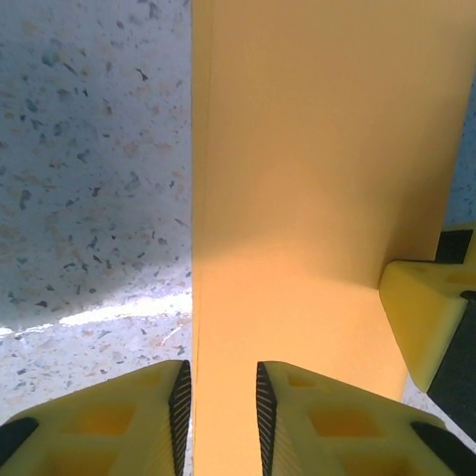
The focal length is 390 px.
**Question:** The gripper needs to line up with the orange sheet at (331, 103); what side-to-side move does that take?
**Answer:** 3.3 cm right.

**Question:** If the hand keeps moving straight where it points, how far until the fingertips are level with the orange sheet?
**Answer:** 6.0 cm.

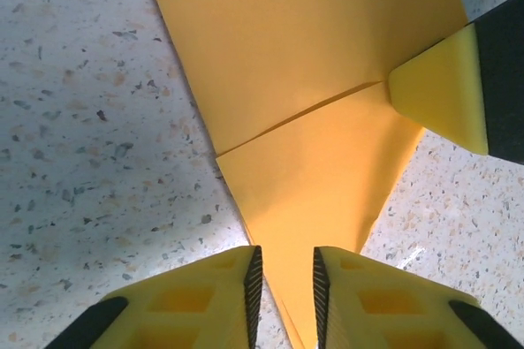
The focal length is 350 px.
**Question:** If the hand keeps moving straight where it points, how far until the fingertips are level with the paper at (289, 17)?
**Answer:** 6.5 cm.

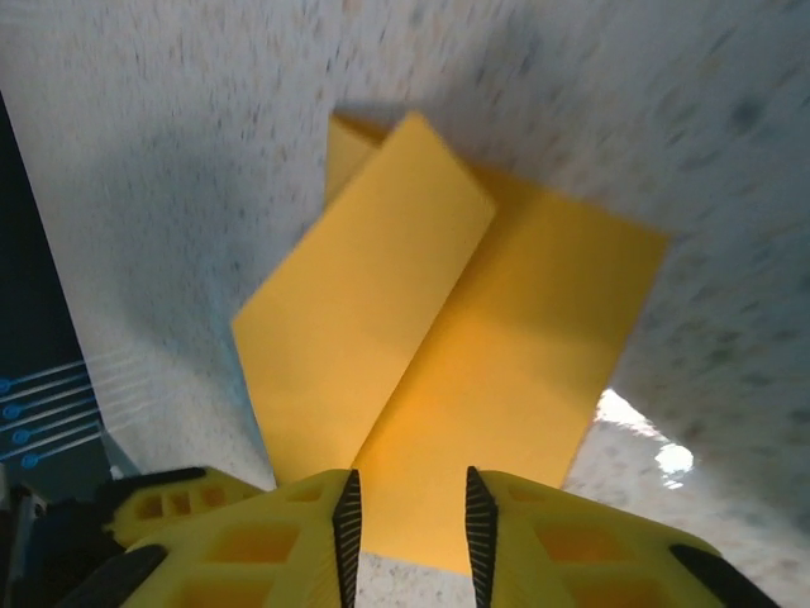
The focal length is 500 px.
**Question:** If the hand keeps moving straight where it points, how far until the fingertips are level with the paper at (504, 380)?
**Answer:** 3.1 cm.

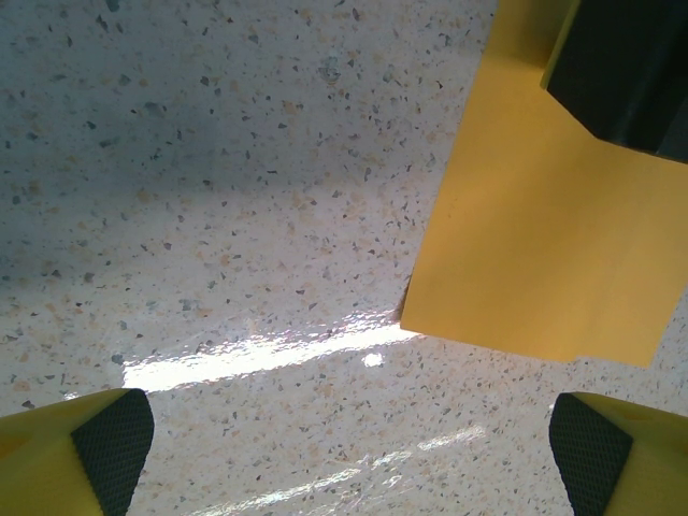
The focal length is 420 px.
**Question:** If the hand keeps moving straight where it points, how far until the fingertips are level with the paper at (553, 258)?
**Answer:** 11.2 cm.

